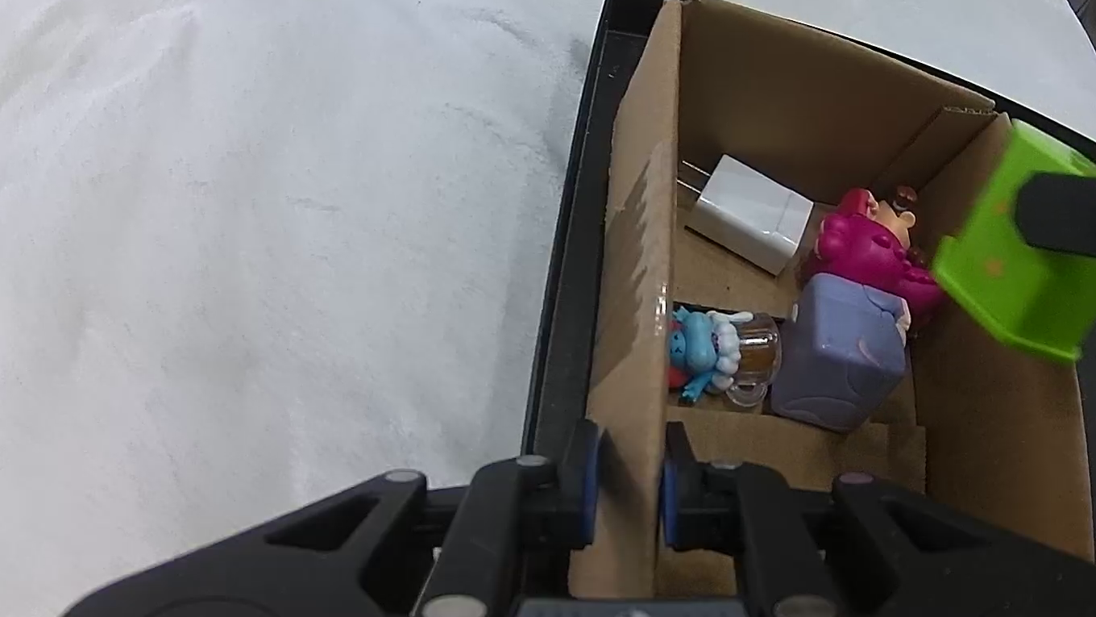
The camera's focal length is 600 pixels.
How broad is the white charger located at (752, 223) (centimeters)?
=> It measures about 4.7 centimeters.
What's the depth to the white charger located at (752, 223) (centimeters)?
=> About 24.5 centimeters from the camera.
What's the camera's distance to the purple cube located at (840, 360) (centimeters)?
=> That's 20.0 centimeters.
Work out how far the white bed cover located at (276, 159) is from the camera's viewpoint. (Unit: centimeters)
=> 25.3 centimeters from the camera.
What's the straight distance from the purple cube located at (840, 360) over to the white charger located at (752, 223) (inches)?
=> The distance is about 2.9 inches.
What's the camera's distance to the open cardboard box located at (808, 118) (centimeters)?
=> 23.9 centimeters or so.
